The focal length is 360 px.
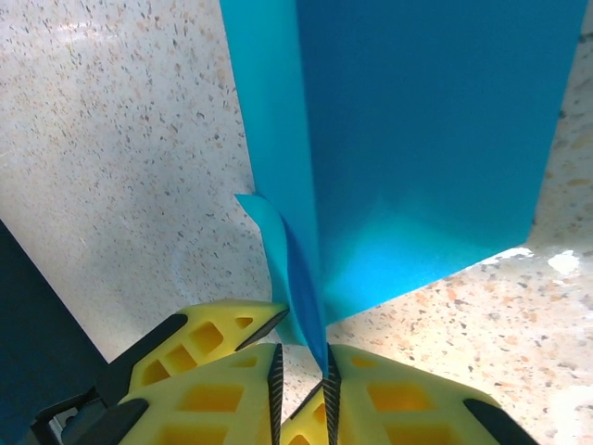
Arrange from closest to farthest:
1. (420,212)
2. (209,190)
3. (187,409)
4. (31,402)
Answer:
(187,409)
(420,212)
(209,190)
(31,402)

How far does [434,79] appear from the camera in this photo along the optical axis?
7.7cm

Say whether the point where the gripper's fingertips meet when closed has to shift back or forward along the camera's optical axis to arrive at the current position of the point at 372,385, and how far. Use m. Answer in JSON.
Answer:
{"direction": "back", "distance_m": 0.025}

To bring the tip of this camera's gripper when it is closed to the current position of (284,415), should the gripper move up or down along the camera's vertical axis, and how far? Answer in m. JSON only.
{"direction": "down", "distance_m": 0.092}

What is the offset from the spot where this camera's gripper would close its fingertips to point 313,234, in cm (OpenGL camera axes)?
(0.4, 3.2, -3.1)

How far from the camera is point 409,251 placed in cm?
10.8

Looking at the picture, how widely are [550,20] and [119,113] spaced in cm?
18.2

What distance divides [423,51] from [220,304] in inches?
4.47

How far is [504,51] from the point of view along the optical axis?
6.9 cm

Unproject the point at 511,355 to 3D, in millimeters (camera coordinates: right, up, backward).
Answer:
(66, -40, -110)

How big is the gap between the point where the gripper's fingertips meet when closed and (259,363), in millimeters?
20

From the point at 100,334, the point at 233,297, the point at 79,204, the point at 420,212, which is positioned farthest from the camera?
the point at 100,334

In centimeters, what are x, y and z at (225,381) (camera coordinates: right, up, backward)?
(-1.4, -3.0, -6.9)

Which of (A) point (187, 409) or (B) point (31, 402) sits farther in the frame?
(B) point (31, 402)

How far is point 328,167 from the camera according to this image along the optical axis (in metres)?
0.106

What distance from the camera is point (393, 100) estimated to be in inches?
3.32

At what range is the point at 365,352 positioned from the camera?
0.265 feet

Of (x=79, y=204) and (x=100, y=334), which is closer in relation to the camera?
(x=79, y=204)

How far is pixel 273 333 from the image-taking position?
18.8 centimetres

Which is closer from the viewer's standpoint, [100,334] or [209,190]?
[209,190]

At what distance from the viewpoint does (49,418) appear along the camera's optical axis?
13.8 centimetres

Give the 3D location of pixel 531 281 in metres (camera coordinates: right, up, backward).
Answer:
(0.062, -0.015, -0.096)

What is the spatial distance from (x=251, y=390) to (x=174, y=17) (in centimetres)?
12.7

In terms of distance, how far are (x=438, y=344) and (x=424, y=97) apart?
87mm

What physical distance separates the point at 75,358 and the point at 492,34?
743 millimetres

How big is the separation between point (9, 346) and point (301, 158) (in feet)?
2.295

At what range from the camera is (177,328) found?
0.448ft
